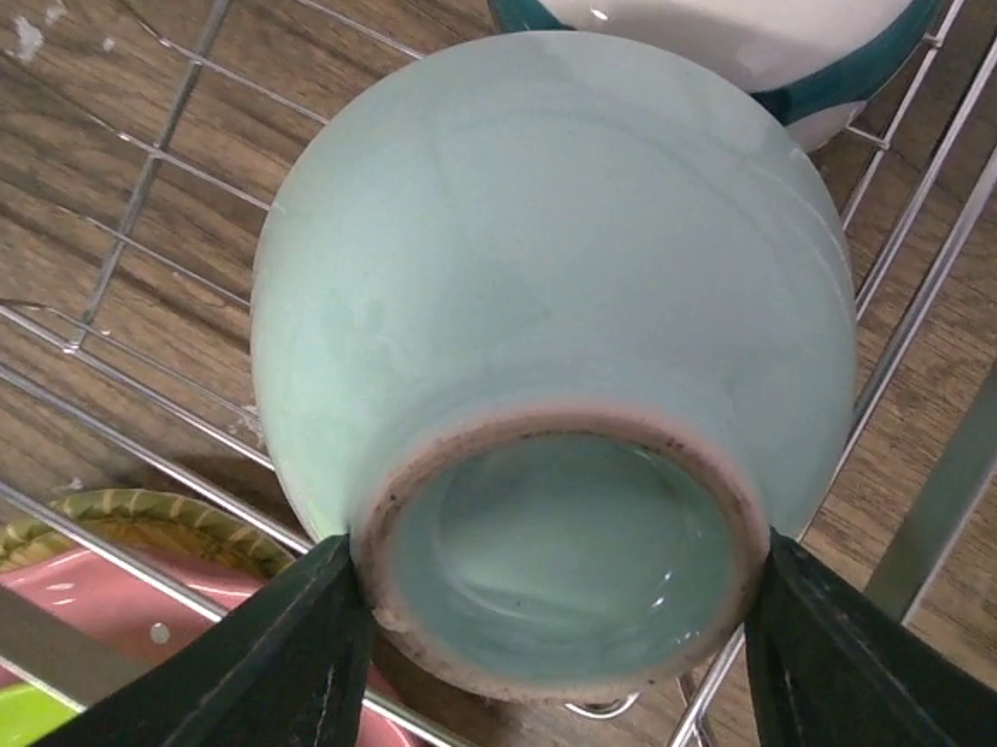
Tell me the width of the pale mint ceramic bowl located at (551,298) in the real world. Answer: 92 millimetres.
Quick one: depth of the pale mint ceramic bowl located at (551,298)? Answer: 83 millimetres.
